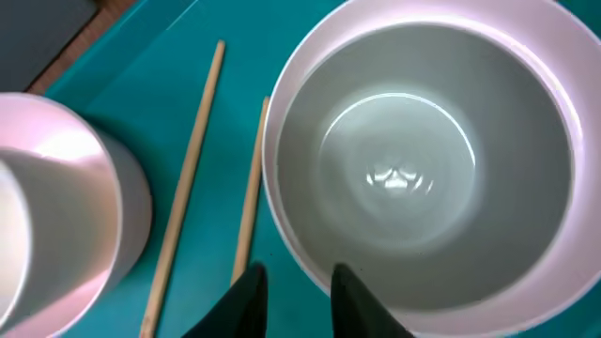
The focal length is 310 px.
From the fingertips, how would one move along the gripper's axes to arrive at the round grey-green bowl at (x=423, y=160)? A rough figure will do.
About 7 cm right, 0 cm up and 9 cm forward.
